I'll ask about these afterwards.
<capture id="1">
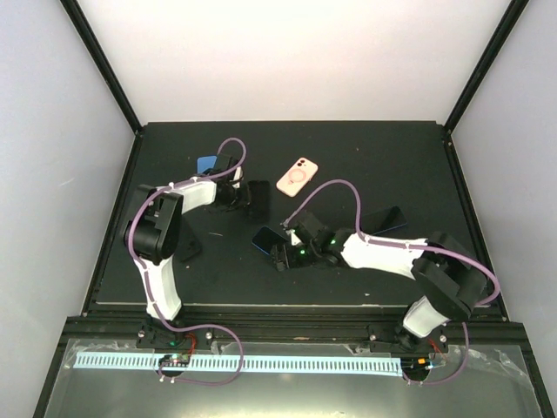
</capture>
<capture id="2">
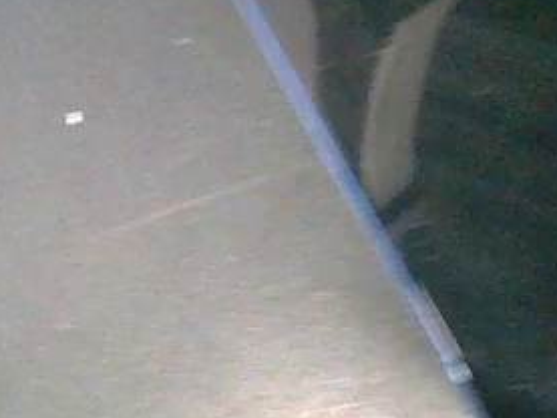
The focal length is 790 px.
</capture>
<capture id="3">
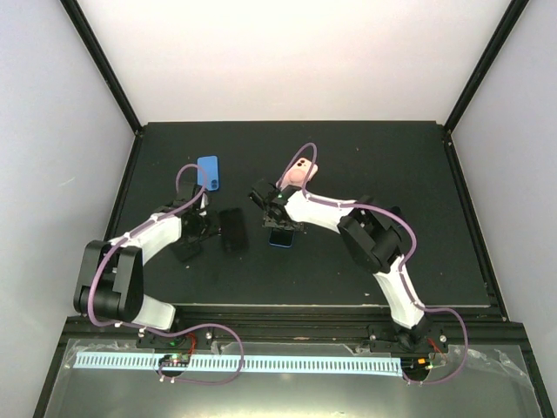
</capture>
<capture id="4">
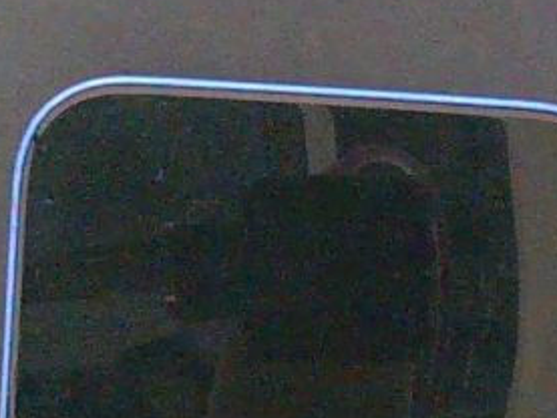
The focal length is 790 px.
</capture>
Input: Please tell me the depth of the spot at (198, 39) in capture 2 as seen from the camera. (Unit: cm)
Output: 17.0cm
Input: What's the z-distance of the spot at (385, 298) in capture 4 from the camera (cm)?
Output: 8.8cm
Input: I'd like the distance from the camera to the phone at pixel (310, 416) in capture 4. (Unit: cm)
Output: 8.7cm
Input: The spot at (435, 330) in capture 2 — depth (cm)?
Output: 13.8cm
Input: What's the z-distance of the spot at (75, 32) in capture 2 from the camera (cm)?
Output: 19.0cm
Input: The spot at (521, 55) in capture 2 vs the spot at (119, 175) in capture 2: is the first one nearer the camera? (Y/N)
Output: Y
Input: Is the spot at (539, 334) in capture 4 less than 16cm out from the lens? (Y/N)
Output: Y
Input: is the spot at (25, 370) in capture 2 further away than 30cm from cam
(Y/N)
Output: N
